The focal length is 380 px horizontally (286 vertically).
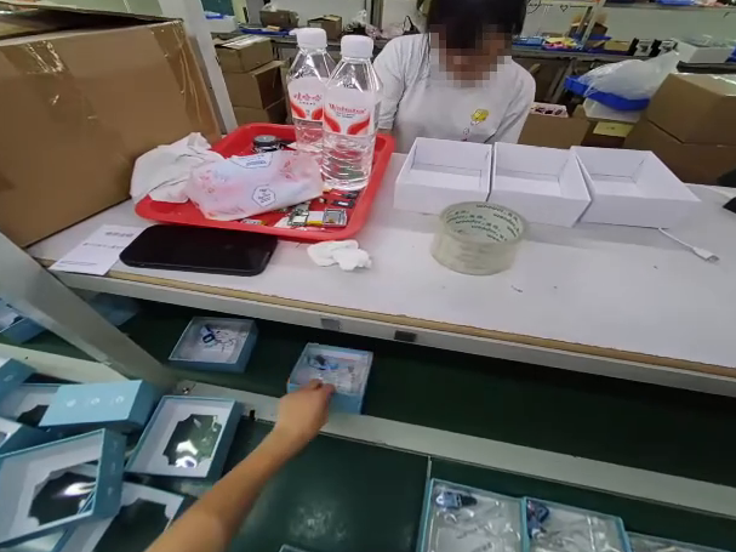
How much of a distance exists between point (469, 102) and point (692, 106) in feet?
5.408

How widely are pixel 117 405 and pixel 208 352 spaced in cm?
21.3

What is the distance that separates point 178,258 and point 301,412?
1.087 ft

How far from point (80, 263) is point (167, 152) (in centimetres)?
20.1

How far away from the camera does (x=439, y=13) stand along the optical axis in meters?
0.626

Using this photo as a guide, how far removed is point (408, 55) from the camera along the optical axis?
80.2 centimetres

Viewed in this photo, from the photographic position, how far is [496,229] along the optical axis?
1.414 feet

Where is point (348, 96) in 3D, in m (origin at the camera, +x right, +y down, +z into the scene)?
(-0.021, -0.255, 0.376)

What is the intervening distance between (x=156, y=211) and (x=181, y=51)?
26.3 cm

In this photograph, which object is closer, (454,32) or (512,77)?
(454,32)

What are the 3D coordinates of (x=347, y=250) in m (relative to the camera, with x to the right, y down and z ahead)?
(-0.022, -0.038, 0.396)

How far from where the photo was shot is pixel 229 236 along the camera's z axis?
1.408 ft

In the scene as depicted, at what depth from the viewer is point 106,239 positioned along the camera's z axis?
16.77 inches

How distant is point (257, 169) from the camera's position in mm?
417

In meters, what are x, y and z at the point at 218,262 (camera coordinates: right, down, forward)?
(-0.169, -0.023, 0.431)

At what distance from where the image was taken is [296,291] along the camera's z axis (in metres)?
0.381

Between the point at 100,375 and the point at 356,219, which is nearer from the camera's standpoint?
the point at 356,219

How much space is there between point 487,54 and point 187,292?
2.654 feet

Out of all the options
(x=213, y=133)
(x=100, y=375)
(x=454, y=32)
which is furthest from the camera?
(x=100, y=375)

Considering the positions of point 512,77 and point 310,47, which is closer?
point 310,47

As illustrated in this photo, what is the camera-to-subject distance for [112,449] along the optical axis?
611mm

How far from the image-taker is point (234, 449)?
0.707 meters

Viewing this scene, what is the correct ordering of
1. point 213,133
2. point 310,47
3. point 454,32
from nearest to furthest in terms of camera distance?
point 310,47 → point 213,133 → point 454,32
